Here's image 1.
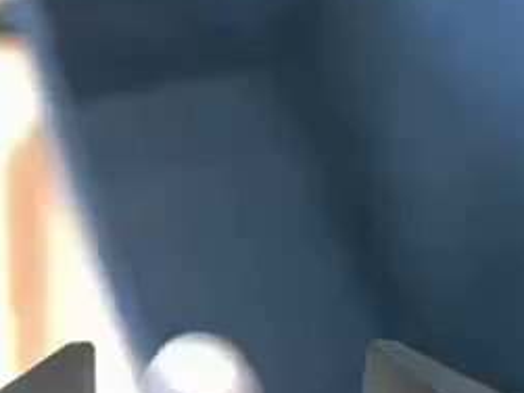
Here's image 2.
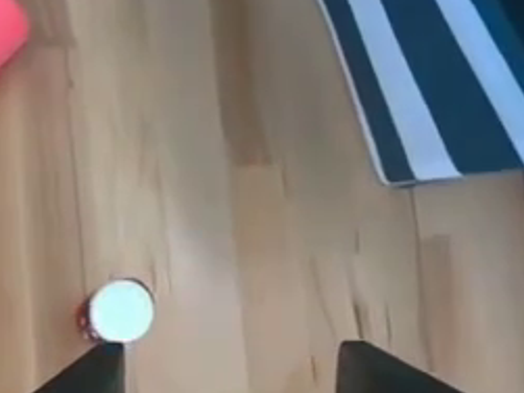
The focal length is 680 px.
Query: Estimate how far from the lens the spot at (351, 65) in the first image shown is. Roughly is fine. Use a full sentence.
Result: Measured from the camera, the spot at (351, 65) in the first image shown is 20 inches away.
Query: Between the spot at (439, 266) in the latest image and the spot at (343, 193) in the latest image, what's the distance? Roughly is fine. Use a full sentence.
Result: In the real scene, the spot at (439, 266) in the latest image and the spot at (343, 193) in the latest image are separated by 3 inches, point to point.
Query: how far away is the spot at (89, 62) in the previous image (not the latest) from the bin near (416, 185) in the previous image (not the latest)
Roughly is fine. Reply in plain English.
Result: Straight-line distance, the bin near (416, 185) in the previous image (not the latest) to the spot at (89, 62) in the previous image (not the latest): 10 inches.
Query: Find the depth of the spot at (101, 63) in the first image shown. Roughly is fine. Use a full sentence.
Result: Along the camera's viewing axis, the spot at (101, 63) in the first image shown is 19 inches out.
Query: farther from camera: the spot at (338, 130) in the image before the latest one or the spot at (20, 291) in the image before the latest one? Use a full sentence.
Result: Between the spot at (338, 130) in the image before the latest one and the spot at (20, 291) in the image before the latest one, the one lying at greater depth is the spot at (338, 130) in the image before the latest one.
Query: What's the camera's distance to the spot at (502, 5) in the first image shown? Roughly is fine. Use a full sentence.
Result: The distance between the lens and the spot at (502, 5) in the first image shown is 16 inches.
